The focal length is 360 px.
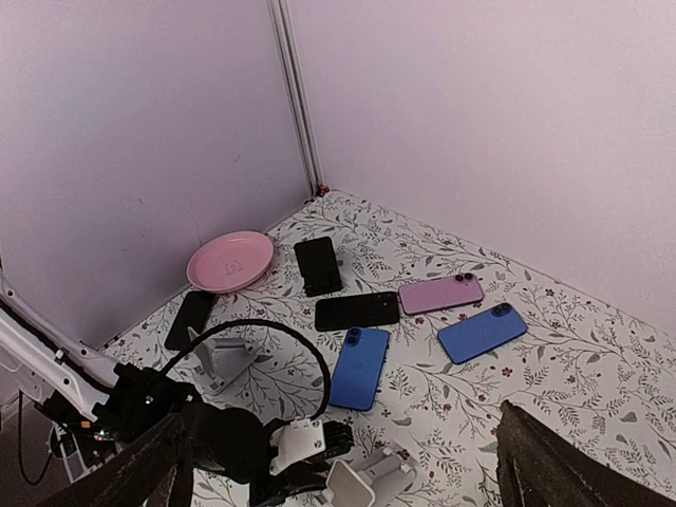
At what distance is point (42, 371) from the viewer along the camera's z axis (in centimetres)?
23.4

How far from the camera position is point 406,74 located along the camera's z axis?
0.603m

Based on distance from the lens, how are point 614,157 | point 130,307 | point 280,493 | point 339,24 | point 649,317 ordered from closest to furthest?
point 280,493 < point 614,157 < point 649,317 < point 339,24 < point 130,307

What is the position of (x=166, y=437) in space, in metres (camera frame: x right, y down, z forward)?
(-0.047, 0.050, 0.081)

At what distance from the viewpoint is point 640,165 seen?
0.381 metres

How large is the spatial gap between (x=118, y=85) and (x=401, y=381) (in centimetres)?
72.0

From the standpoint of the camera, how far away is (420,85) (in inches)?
23.37

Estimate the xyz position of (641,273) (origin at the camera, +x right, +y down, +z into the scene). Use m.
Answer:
(0.503, 0.036, 0.452)

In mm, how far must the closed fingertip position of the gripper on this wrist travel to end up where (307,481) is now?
328

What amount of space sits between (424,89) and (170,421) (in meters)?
0.645

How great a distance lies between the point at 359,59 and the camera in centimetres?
65.4

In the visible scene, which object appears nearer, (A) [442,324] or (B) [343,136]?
(A) [442,324]

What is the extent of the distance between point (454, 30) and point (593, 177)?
1.049ft

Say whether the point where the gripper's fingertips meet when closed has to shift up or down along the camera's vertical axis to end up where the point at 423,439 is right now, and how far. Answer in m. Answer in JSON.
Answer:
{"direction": "down", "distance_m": 0.203}

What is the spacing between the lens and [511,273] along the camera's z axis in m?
0.634

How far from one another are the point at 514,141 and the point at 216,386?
2.093 ft

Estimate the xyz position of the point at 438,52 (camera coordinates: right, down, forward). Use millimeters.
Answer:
(168, -336, 529)

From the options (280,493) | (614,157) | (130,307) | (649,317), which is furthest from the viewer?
(130,307)

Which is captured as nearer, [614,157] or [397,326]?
[614,157]

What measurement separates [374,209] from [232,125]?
1.273 ft

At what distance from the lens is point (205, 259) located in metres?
0.779

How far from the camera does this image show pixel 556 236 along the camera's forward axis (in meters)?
0.557

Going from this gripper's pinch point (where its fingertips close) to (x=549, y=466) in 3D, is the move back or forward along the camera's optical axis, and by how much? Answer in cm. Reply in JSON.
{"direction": "back", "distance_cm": 3.0}

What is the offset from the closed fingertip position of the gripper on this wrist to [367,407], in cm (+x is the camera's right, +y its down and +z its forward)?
(3.8, 16.9, 38.7)

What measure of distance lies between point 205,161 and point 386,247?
0.439 metres

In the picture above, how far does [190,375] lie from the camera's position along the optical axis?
22.34 inches

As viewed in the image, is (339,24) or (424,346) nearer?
(424,346)
